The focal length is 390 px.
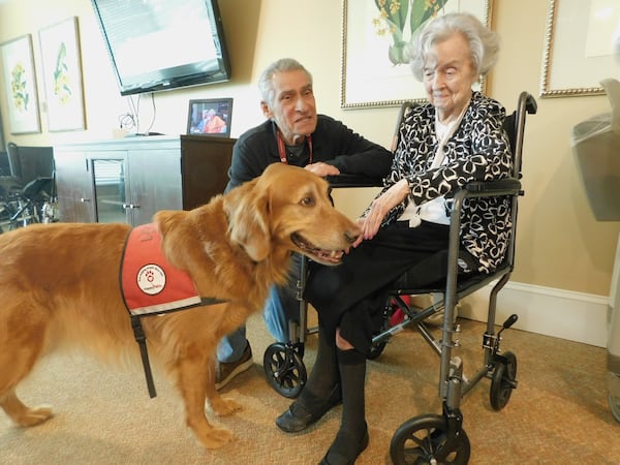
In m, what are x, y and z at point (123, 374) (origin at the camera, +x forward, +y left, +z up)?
(1.72, 0.82, -0.62)

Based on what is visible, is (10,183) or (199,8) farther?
(10,183)

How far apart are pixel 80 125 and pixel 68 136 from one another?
0.32m

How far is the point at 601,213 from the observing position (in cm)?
154

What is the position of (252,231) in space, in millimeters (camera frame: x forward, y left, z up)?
(1086, 158, 1)

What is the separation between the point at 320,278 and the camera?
1.23 metres

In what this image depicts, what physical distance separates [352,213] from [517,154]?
1304mm

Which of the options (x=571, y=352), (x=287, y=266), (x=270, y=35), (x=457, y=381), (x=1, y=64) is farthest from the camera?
(x=1, y=64)

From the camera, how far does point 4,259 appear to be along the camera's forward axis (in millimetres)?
1104

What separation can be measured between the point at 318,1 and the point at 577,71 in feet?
5.02

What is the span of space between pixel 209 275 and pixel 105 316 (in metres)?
0.36

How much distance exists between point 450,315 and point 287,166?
2.04 feet

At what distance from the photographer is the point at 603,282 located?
6.09ft

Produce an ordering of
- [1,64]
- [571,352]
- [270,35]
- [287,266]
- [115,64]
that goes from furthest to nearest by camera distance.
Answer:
[1,64] → [115,64] → [270,35] → [571,352] → [287,266]

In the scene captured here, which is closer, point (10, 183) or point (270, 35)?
point (270, 35)

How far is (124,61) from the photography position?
354cm

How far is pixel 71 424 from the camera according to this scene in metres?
1.40

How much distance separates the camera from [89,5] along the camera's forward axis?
393 cm

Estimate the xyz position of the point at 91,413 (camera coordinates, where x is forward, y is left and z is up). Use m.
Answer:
(1.46, 0.81, -0.67)

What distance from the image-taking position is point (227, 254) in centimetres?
117

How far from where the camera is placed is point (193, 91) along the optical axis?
328 cm

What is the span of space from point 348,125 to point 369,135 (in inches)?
6.5
